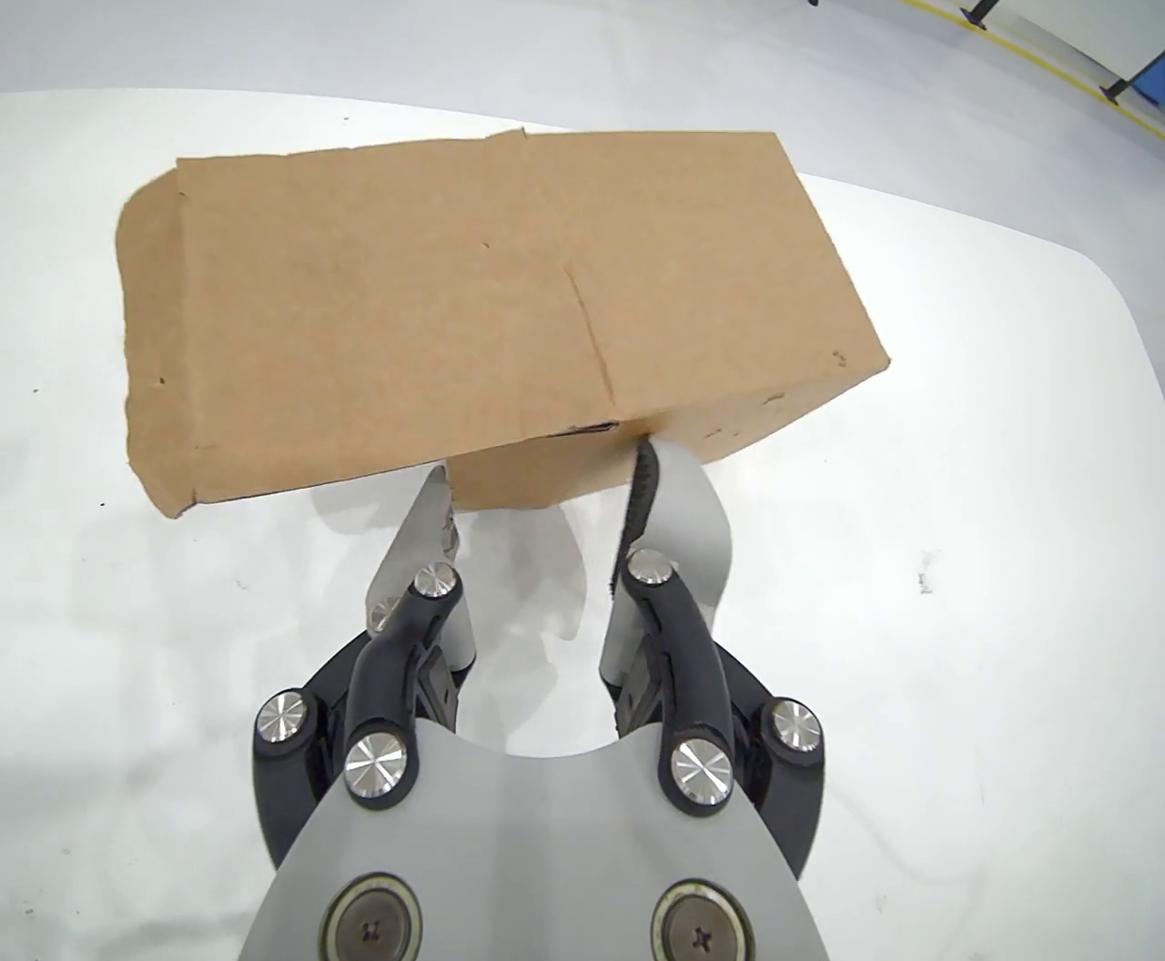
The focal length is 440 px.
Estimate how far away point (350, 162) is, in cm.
9.6
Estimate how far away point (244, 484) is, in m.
0.078
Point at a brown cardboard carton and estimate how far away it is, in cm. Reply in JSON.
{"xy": [511, 305], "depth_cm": 9.3}
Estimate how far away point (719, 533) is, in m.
0.092
